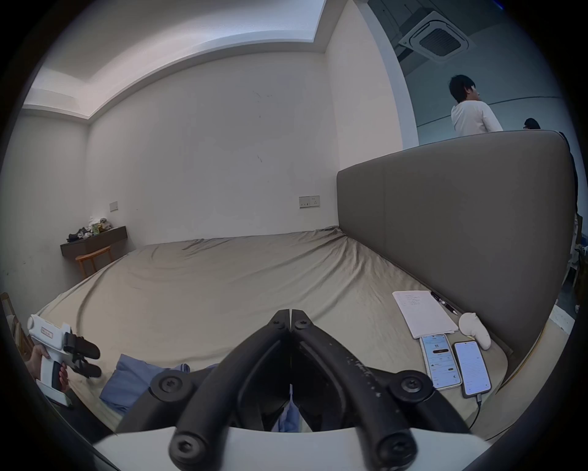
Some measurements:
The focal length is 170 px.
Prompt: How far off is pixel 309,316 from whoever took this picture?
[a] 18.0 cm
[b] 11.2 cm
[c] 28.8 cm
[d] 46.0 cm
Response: [d] 46.0 cm

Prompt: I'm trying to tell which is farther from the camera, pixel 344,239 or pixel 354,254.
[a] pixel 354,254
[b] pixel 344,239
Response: [b] pixel 344,239

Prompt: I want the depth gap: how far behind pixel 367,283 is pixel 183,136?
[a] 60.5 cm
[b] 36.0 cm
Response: [a] 60.5 cm

